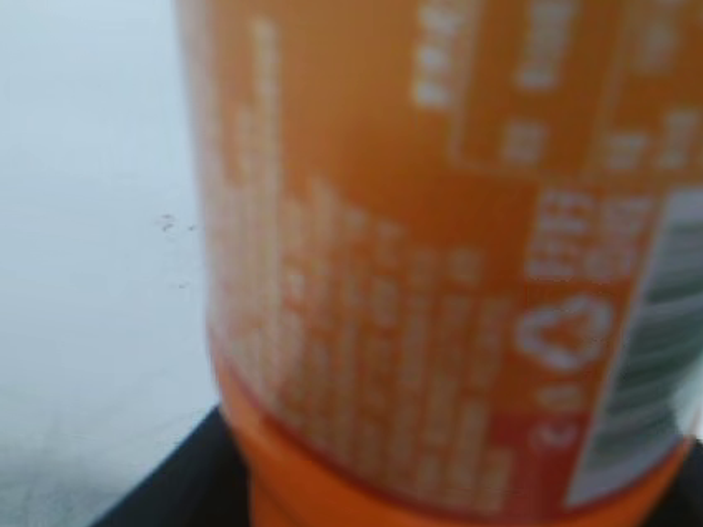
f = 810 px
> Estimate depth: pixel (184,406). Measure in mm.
210
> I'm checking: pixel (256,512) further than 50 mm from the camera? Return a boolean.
true
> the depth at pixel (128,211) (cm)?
26.3
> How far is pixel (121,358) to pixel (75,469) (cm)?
3.3
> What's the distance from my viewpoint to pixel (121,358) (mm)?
220
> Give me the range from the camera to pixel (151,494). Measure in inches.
3.8
